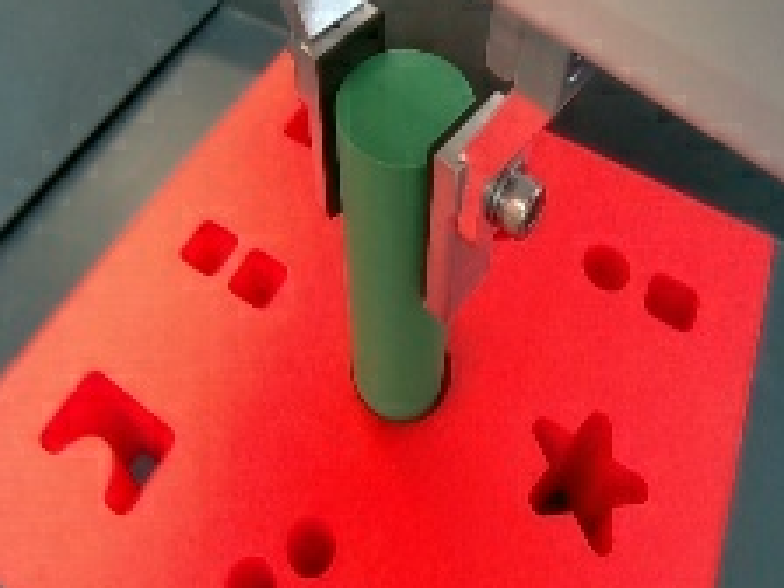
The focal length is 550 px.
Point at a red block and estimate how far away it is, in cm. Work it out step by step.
Location: (183, 481)
Edge pixels: (0, 381), (726, 513)
Apparent size = sqrt((726 - 0)^2 + (513 - 381)^2) = 738 px
True size ≈ 24.5 cm
Depth = focal length * true size / apparent size = 550 * 24.5 / 738 = 18.3 cm
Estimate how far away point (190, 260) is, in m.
0.221
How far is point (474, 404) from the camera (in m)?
0.186
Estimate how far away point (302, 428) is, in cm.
18.3
